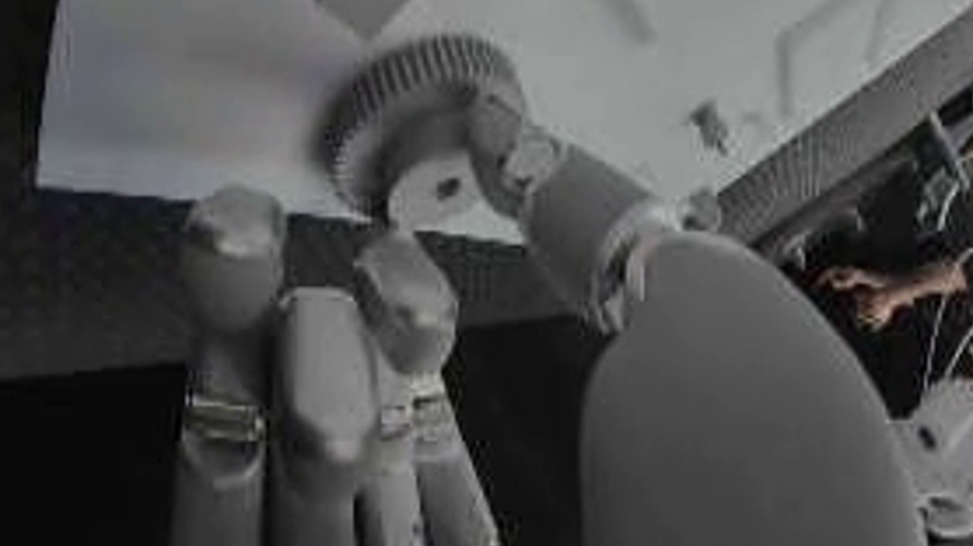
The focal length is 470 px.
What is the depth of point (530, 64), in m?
0.14
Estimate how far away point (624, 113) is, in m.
0.19
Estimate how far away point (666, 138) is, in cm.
22.7
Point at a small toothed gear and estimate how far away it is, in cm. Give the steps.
Position in the image: (414, 89)
Edges: (329, 175), (495, 47)
Size in the image = √((495 - 329)² + (175 - 47)²) = 210 px
True size ≈ 5.4 cm
Depth = focal length × true size / size in the image = 470 × 5.4 / 210 = 12.1 cm
